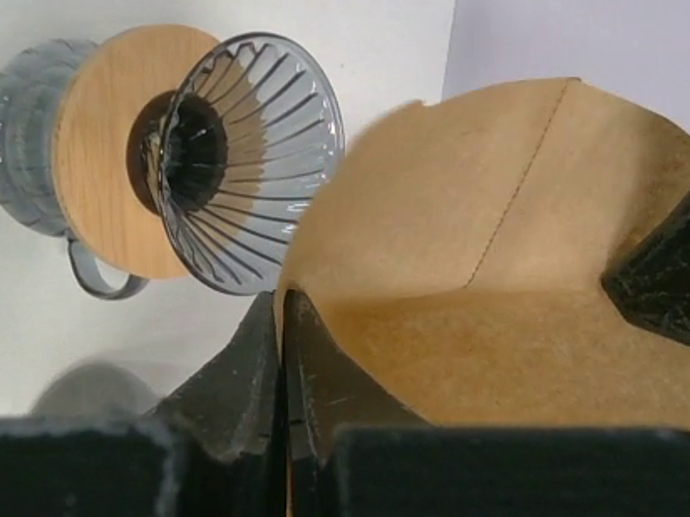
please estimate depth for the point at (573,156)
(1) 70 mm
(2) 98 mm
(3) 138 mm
(3) 138 mm
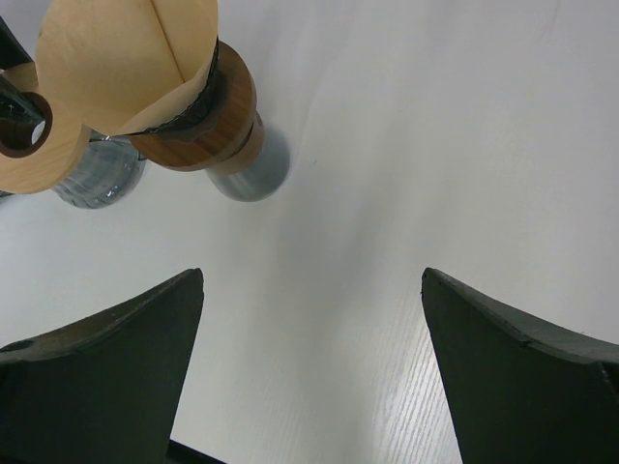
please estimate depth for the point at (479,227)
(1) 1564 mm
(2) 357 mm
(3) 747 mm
(2) 357 mm
